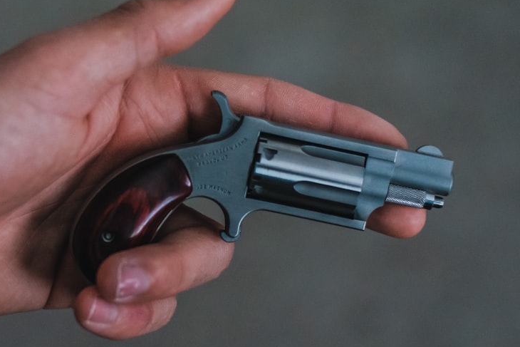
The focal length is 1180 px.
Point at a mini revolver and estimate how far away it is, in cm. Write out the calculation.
Position in the image: (256, 182)
Opposite edges: (82, 211), (452, 162)
Size in the image = √((452 - 82)² + (211 - 162)²) = 373 px
Actual size ≈ 11.8 cm
Depth = focal length · actual size / size in the image = 1180 · 11.8 / 373 = 37.3 cm
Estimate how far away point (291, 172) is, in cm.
37.3
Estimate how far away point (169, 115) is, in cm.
41.5
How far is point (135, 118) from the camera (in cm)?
41.2
